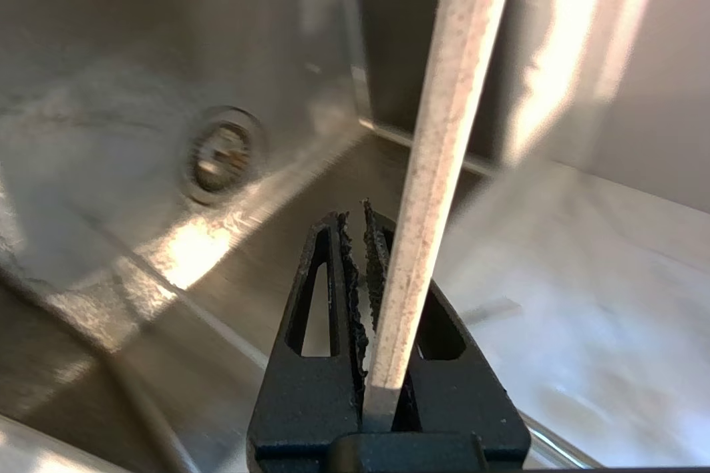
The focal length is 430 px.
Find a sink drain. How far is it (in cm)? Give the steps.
Location: (224, 154)
Endpoints: (203, 203), (241, 110)
Size in the image = √((241 − 203)² + (203 − 110)²) = 100 px
Real size ≈ 11.4 cm
Distance from the camera = focal length × real size ÷ size in the image = 430 × 11.4 ÷ 100 = 49.0 cm
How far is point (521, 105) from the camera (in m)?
0.477
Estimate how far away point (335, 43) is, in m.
0.527
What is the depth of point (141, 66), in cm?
38.5
